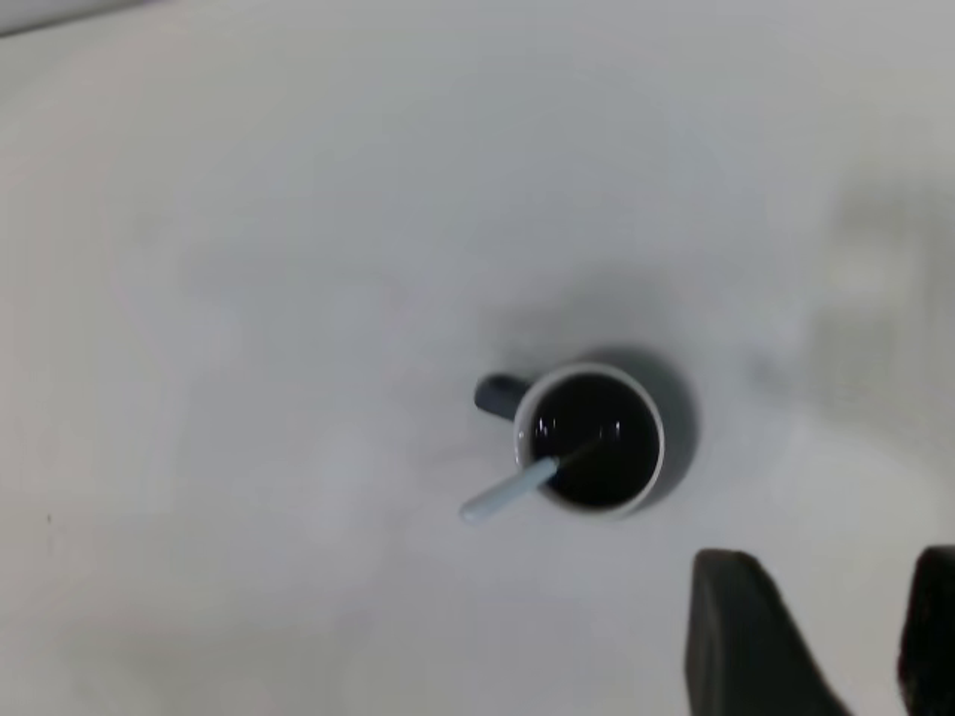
**Give your best guess for how wide the coffee at column 591, row 406 is.**
About 0.068 metres.

**What's the camera depth reading for the handle at column 499, row 394?**
About 0.543 metres.

